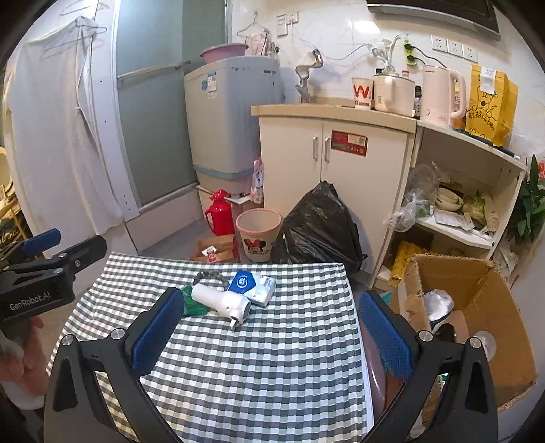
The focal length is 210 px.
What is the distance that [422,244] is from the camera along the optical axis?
36.80 inches

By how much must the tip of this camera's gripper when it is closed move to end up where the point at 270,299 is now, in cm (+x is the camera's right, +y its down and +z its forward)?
(-0.4, 8.7, 22.7)

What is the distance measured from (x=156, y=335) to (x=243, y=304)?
9.67 inches

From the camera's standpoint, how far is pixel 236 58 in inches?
30.74

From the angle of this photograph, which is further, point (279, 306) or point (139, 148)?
point (139, 148)

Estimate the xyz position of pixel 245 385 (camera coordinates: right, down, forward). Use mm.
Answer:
(-37, 211, 224)

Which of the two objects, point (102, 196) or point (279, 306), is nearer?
point (279, 306)

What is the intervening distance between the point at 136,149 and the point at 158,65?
56.8 cm

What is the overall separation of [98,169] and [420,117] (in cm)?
154.9

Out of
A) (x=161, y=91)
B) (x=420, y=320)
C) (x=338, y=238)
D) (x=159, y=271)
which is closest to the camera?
(x=420, y=320)

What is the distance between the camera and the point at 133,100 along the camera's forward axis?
870 millimetres

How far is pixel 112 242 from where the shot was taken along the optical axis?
1.050 meters

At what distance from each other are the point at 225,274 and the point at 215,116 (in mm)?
897

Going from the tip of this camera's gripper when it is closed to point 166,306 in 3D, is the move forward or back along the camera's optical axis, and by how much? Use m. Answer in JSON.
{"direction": "back", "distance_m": 0.044}

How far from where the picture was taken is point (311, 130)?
2.570 feet

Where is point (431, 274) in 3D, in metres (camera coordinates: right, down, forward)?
(0.273, 0.078, 0.280)

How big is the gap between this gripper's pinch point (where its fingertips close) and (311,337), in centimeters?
20.8

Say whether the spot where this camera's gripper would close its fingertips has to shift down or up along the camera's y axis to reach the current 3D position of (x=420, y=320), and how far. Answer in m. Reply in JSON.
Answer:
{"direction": "down", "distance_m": 0.075}

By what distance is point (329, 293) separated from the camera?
1.137 feet

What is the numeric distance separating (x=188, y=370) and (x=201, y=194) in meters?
1.330

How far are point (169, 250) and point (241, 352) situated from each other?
1.193 meters

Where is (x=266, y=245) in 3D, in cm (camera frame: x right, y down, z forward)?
(-3.1, 8.4, 106.5)

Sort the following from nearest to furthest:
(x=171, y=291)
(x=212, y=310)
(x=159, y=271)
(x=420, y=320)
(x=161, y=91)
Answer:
1. (x=171, y=291)
2. (x=420, y=320)
3. (x=212, y=310)
4. (x=159, y=271)
5. (x=161, y=91)

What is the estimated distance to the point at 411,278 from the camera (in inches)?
10.06

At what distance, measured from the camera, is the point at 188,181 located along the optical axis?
1.393 meters

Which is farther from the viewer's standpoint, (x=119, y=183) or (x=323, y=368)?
(x=119, y=183)

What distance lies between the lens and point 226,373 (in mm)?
240
